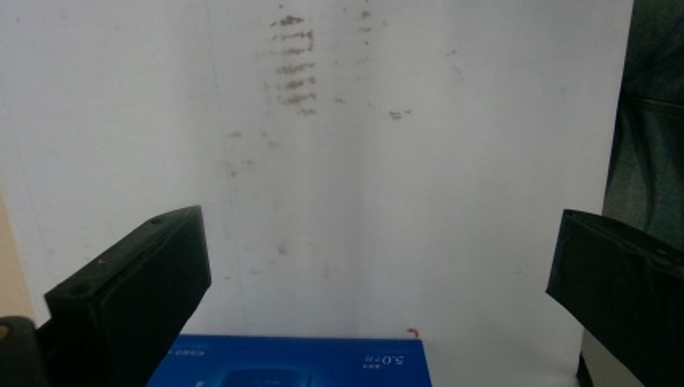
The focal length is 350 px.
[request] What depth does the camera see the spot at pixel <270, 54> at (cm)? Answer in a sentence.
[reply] In camera coordinates, the spot at pixel <270, 54> has a depth of 26.0 centimetres.
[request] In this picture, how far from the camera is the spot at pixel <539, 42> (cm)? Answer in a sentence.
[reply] Measured from the camera, the spot at pixel <539, 42> is 24.8 centimetres away.
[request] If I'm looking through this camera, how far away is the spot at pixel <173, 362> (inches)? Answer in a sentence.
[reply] In camera coordinates, the spot at pixel <173, 362> has a depth of 11.2 inches.
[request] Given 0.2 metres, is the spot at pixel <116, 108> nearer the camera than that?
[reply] No.
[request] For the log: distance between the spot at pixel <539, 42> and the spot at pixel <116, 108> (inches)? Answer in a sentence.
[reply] The 3D distance between the spot at pixel <539, 42> and the spot at pixel <116, 108> comes to 12.8 inches.
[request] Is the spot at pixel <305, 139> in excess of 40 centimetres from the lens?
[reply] No.
